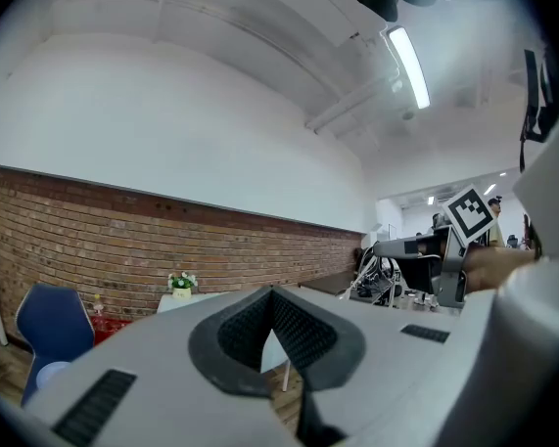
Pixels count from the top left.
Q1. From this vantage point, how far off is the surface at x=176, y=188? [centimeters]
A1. 79.9 cm

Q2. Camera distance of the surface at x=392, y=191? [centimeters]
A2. 248.2 cm

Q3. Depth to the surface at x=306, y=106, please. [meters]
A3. 1.735 m

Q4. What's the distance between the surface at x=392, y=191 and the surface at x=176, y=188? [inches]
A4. 131.3 in

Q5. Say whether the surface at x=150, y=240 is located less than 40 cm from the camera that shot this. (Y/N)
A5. N

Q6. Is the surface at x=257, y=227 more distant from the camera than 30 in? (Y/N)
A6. Y

